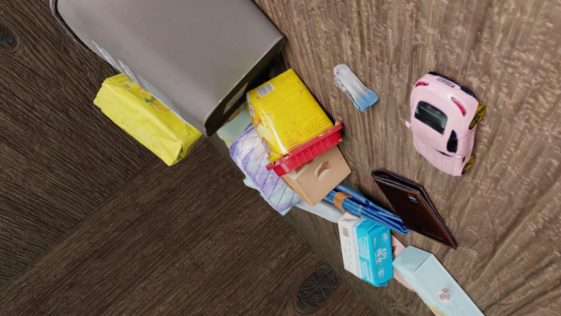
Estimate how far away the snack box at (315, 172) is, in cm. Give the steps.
Edges: (293, 191), (346, 161)
True size across the line of sight ~ 10.4 cm
Size in the image = sqrt((346 - 293)**2 + (191 - 161)**2) = 61 px
Focal length ~ 400 px
Depth = focal length * true size / size in the image = 400 * 10.4 / 61 = 68.2 cm
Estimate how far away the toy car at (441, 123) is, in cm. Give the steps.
Edges: (454, 81), (435, 167)
True size across the line of sight ~ 7.4 cm
Size in the image = sqrt((454 - 435)**2 + (167 - 81)**2) = 88 px
Depth = focal length * true size / size in the image = 400 * 7.4 / 88 = 33.6 cm
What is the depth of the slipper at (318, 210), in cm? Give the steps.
Edges: (246, 176), (341, 216)
True size across the line of sight ~ 23.4 cm
Size in the image = sqrt((341 - 246)**2 + (216 - 176)**2) = 103 px
Depth = focal length * true size / size in the image = 400 * 23.4 / 103 = 90.9 cm
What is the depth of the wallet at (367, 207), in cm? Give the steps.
Edges: (332, 190), (408, 233)
True size across the line of sight ~ 14.5 cm
Size in the image = sqrt((408 - 332)**2 + (233 - 190)**2) = 87 px
Depth = focal length * true size / size in the image = 400 * 14.5 / 87 = 66.7 cm
